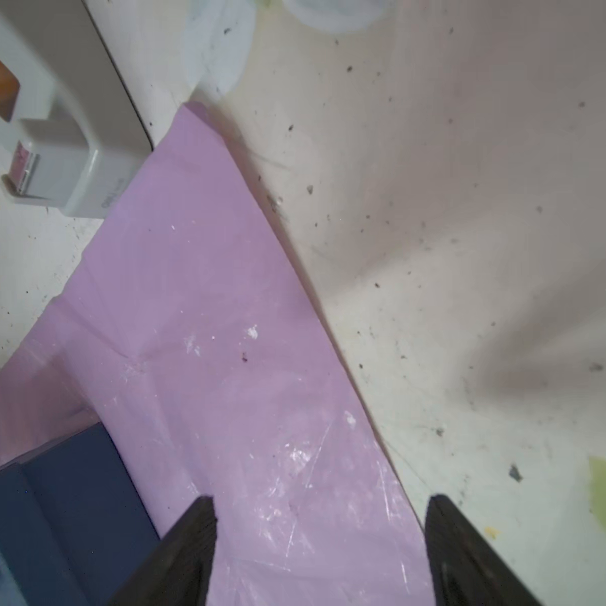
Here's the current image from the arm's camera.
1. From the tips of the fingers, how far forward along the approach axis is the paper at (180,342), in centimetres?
9.7
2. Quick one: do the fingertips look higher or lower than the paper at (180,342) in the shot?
lower
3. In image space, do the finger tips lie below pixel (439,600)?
no
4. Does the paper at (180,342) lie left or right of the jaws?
left
